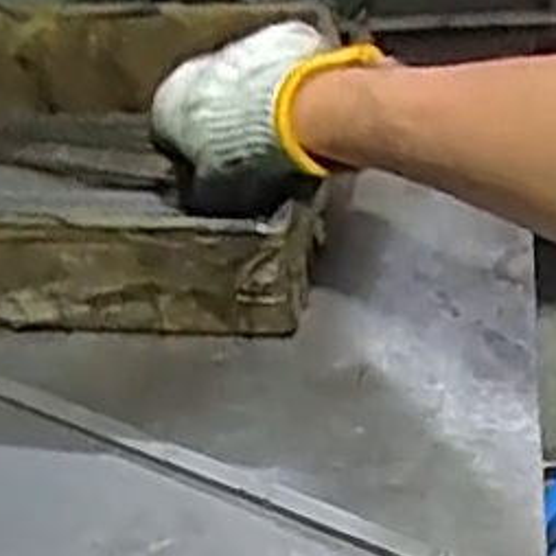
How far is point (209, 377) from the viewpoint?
0.599 m

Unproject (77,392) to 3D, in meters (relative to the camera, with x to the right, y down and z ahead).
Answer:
(-0.092, 0.053, 0.599)

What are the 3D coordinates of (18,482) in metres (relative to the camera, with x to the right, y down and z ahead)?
(-0.112, 0.089, 0.561)

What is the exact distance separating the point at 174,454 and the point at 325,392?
0.255ft

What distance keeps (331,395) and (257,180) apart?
4.10 inches

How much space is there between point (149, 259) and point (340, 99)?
12.4 cm

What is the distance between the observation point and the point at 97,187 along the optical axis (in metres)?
0.695

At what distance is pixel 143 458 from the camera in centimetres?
56.4

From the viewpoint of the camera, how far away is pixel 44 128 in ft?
2.392

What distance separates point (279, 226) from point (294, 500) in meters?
0.117

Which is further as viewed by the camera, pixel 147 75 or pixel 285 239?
pixel 147 75

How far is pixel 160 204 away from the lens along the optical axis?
2.212ft

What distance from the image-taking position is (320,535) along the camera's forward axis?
533 mm

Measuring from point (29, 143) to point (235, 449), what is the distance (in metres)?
0.250

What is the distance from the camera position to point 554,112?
1.622ft

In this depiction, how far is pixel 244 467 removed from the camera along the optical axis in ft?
1.833

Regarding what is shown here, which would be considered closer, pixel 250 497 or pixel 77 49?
pixel 250 497

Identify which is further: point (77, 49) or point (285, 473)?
point (77, 49)

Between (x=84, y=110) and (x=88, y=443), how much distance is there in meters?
0.230

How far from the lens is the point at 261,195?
577 millimetres

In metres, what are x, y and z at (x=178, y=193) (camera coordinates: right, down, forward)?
(-0.051, -0.043, 0.672)
